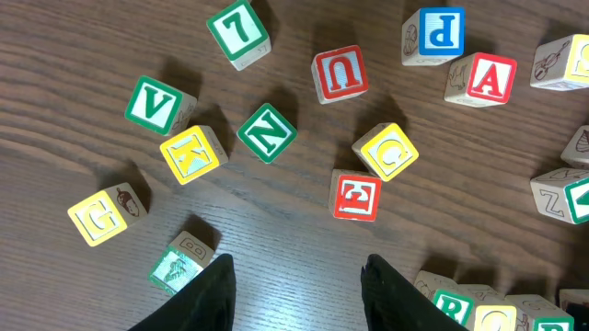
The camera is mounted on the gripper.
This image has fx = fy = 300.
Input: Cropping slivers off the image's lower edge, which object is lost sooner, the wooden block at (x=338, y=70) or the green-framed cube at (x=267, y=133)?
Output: the green-framed cube
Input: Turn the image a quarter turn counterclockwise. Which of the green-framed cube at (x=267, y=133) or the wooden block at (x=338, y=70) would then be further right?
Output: the green-framed cube
